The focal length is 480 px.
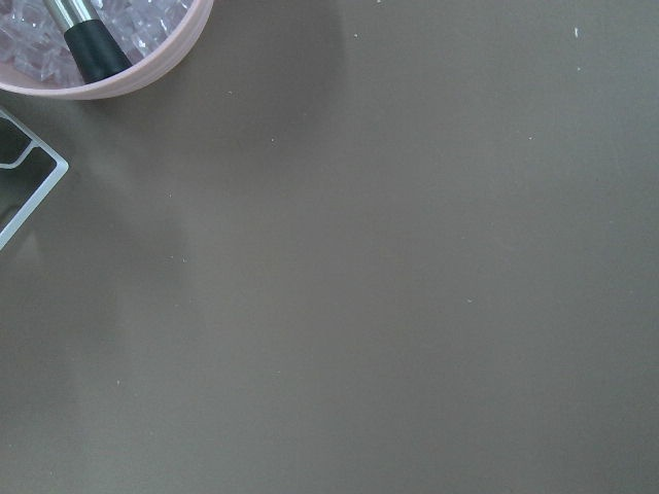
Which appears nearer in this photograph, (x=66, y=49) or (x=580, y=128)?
(x=66, y=49)

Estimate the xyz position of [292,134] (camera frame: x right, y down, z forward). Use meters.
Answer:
(-0.029, -0.090, 0.372)

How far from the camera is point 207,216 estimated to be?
0.37 metres

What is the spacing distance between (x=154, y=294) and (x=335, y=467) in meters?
0.20

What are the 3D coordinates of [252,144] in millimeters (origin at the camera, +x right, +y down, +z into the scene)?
(-60, -82, 372)

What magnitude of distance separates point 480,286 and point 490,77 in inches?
6.40

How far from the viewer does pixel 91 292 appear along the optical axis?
0.38 metres

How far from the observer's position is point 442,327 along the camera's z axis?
376mm

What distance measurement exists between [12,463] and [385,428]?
0.30 meters

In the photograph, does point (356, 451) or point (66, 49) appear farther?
point (356, 451)

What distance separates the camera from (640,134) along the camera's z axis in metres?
0.37

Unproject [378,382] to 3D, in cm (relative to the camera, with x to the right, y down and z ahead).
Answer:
(3.8, 10.4, 37.7)

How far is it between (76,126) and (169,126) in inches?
2.84

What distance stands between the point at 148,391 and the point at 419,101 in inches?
12.23

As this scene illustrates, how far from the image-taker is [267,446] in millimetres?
378

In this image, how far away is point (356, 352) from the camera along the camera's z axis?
0.38 metres

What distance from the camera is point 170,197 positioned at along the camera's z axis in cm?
37.3

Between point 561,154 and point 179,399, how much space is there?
1.166ft

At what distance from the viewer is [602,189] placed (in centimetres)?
37.4

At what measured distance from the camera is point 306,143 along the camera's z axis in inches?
14.64
